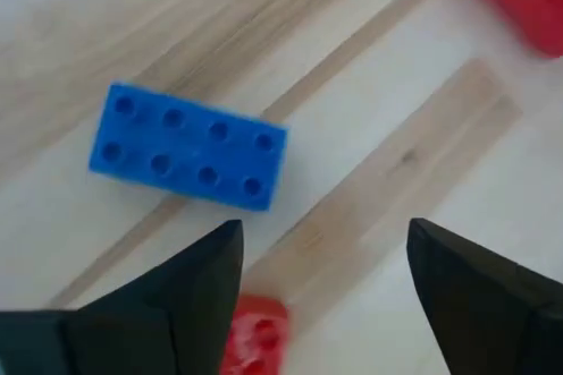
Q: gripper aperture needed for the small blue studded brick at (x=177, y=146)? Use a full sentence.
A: The real-world width of the small blue studded brick at (x=177, y=146) is close to 29 mm.
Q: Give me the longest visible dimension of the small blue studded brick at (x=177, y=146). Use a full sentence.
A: Based on the photo, the length of the small blue studded brick at (x=177, y=146) is estimated at 58 mm.
